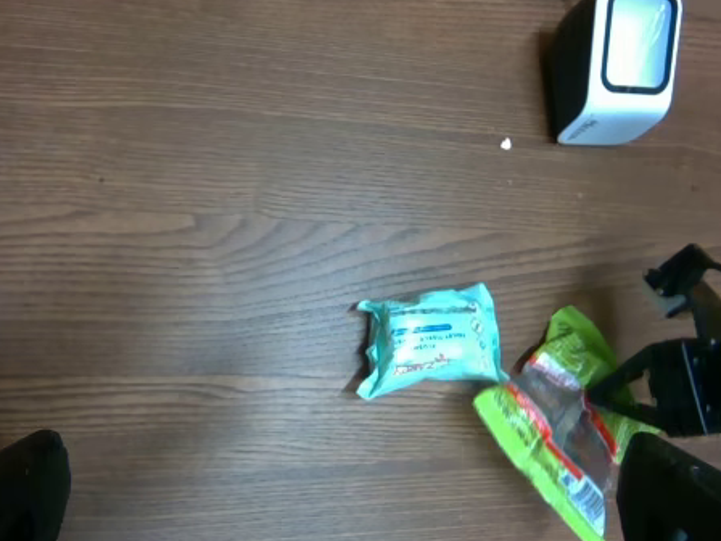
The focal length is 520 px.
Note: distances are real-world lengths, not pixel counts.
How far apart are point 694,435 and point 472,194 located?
0.814 ft

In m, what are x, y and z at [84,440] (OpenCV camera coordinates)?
(-0.195, 0.120, 0.357)

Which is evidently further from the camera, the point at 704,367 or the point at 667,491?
the point at 704,367

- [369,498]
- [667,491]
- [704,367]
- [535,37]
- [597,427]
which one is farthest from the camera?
[535,37]

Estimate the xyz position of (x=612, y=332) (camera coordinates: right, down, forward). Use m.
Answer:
(0.233, 0.058, 0.493)

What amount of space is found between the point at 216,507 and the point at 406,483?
0.15 meters

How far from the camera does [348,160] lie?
0.45 m

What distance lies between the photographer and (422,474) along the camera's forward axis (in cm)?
42.2

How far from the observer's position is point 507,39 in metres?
0.51

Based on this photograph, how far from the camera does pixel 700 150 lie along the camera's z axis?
0.56 metres

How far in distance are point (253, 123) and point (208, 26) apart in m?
0.09

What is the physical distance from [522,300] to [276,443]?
0.25m

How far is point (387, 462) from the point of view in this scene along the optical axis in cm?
41.5

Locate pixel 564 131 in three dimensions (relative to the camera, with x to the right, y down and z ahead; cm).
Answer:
(18.6, -12.7, 48.8)

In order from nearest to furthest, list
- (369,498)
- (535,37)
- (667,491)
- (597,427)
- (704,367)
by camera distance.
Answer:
(667,491) < (704,367) < (369,498) < (597,427) < (535,37)

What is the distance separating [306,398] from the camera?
15.96 inches

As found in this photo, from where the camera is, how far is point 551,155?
1.657ft

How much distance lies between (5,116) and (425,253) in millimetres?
344

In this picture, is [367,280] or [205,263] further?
[367,280]

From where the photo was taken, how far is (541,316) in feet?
1.56

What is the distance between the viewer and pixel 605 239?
0.51 meters

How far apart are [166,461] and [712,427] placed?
37.9 centimetres

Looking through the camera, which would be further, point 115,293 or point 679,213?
point 679,213
